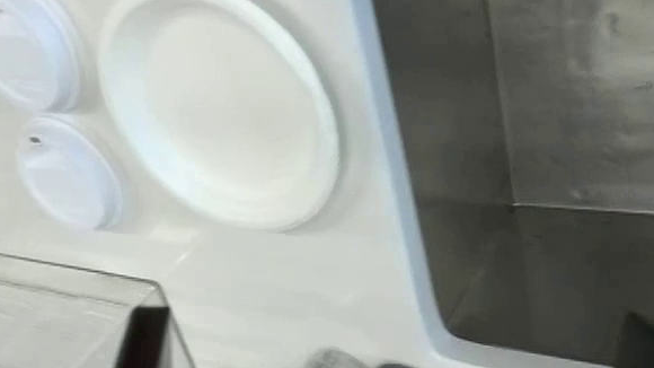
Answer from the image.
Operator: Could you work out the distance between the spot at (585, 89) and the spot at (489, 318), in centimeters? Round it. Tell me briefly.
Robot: Measured point to point, the spot at (585, 89) and the spot at (489, 318) are 16 cm apart.
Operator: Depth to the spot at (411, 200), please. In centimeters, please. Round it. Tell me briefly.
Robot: From the lens, the spot at (411, 200) is about 46 cm away.
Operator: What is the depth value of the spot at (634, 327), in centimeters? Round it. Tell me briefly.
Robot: The estimated depth of the spot at (634, 327) from the camera is 16 cm.
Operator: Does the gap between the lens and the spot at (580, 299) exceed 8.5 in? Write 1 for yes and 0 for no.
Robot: 1
